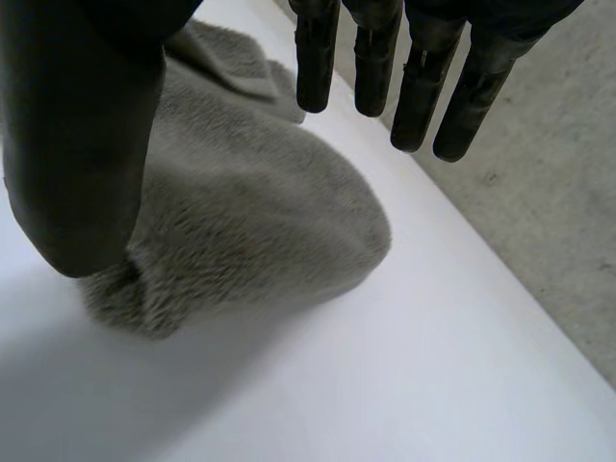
<question>In this picture, how far from the camera is the point at (192, 380)? Measure in mm. Leave out the unit.</question>
<answer>163</answer>
<question>Measure how far the point at (185, 360) and the point at (409, 390) are from each other. Measure in mm. Leave out the unit.</question>
<answer>152</answer>
<question>what is distance of the point at (352, 65) to the camera
Measure in mm. Leave out the unit.</question>
<answer>709</answer>
<question>Which object lies further away from the lens, the point at (423, 273) or the point at (121, 417)?</question>
<answer>point at (423, 273)</answer>
<question>Is the distance from the camera to the point at (185, 360) smaller than the distance from the camera to the point at (409, 390)? (Y/N)</question>
<answer>Y</answer>
